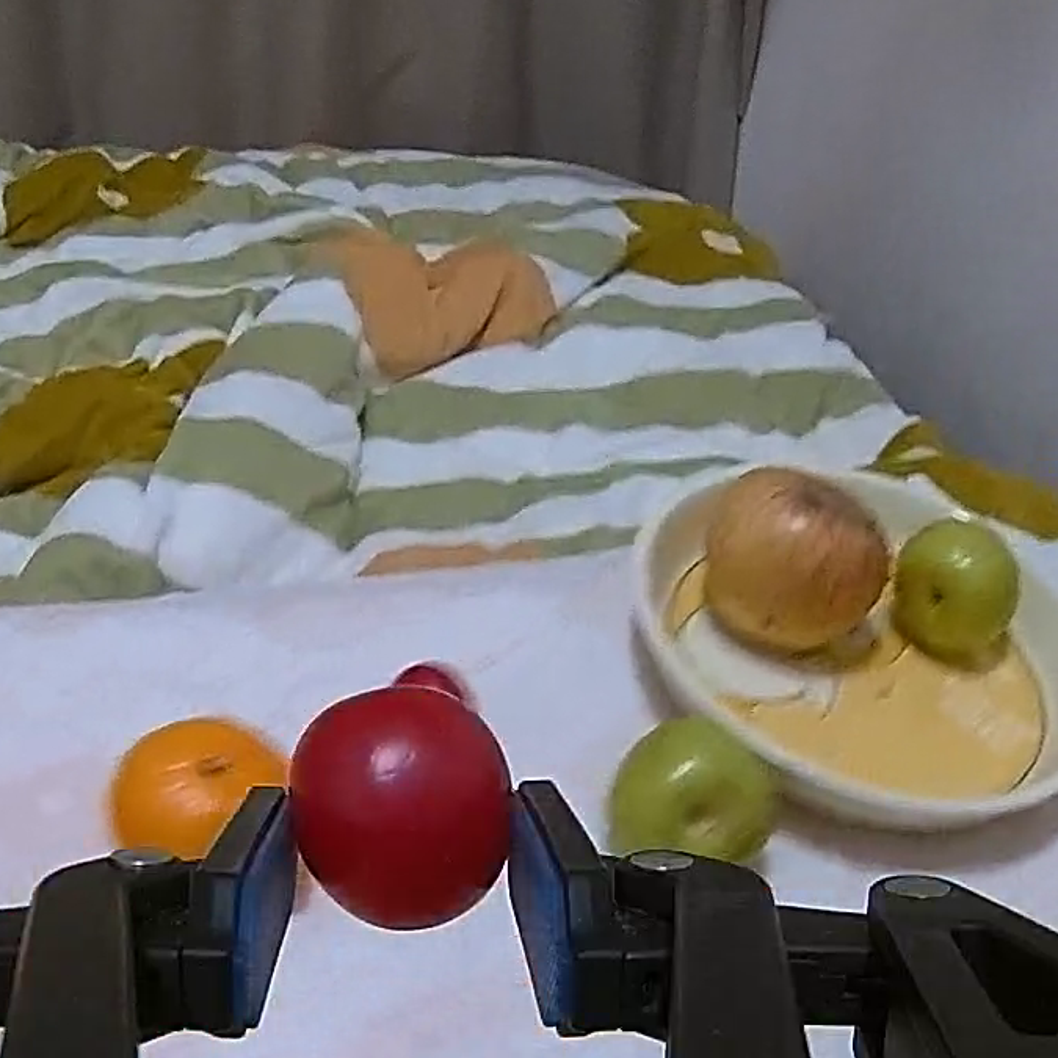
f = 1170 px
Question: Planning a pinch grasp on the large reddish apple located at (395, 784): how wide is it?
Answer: about 2.8 cm

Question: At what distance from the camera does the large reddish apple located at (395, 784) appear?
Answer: about 14.2 cm

